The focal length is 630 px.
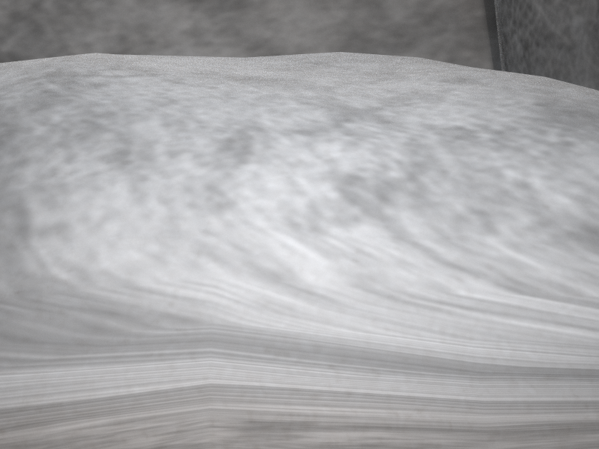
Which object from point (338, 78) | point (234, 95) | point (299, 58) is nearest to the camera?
point (234, 95)

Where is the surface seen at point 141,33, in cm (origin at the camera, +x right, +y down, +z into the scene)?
(-11, -13, 43)

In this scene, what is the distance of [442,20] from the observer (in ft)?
1.41

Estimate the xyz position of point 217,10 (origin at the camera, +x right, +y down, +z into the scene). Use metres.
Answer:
(-0.06, -0.15, 0.43)

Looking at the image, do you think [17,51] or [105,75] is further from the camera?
[17,51]

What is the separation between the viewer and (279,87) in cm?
22

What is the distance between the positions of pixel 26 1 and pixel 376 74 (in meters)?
0.29

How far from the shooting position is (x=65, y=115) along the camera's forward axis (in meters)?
0.19

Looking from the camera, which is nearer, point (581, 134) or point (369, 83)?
point (581, 134)

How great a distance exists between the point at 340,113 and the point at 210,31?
0.85 ft

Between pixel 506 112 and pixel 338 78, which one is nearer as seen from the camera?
pixel 506 112

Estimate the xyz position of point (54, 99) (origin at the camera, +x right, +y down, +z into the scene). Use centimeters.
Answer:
(-8, -4, 19)

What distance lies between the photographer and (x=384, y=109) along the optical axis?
0.68 feet

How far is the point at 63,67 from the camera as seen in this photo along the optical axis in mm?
220

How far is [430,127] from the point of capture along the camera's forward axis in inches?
7.7

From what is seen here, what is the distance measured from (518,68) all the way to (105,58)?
0.26 m

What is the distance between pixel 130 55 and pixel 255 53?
163mm

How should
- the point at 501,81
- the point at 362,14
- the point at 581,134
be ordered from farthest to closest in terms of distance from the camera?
the point at 362,14, the point at 501,81, the point at 581,134

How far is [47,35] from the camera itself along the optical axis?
1.41ft

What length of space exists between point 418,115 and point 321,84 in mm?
48

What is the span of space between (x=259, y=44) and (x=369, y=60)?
15 centimetres

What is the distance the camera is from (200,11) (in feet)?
1.40

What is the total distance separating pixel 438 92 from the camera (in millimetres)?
223
